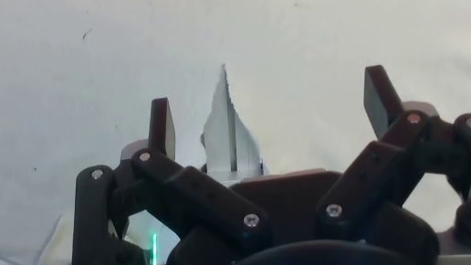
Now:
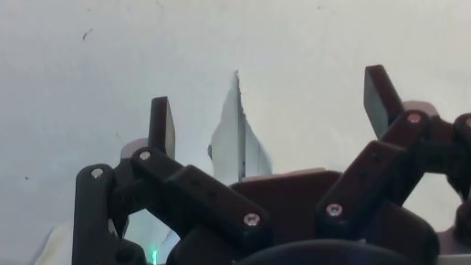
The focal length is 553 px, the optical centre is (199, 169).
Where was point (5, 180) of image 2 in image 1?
[15, 172]
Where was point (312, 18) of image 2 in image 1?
[291, 14]
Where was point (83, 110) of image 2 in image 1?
[84, 104]
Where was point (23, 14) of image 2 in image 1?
[27, 17]
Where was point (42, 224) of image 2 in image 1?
[50, 212]
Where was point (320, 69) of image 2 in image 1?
[301, 61]
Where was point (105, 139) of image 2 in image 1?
[105, 131]
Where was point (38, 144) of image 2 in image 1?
[44, 137]
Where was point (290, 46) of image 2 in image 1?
[272, 40]
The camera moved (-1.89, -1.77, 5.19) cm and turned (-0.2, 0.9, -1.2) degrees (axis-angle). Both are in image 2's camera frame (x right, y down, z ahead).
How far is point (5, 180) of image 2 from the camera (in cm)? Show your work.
Match in image 1: (15, 172)
Lens distortion: small
With the camera's turn undone = (15, 172) rotated by (0.2, -0.9, 1.2) degrees = (5, 166)
Shift in y = 166 - 180 = -14 px
Pixels from centre = 166 - 169 = -3 px
Depth = (focal length × move down - pixels from centre × move ahead) / shift = (553 × (-1.77) - (-3) × 5.19) / (-14) = (-978.81 - (-15.57)) / (-14) = -963.24 / (-14) = 68.8 cm
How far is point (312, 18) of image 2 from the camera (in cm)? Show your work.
Match in image 1: (291, 14)
Lens distortion: small
With the camera's turn undone = (291, 14) rotated by (0.2, -0.9, 1.2) degrees = (285, 14)
Shift in x = 285 - 312 = -27 px
Pixels from centre = 285 - 199 = 86 px
Depth = (focal length × move right - pixels from centre × move ahead) / shift = (553 × (-1.89) - 86 × 5.19) / (-27) = (-1045.17 - 446.34) / (-27) = -1491.51 / (-27) = 55.2 cm
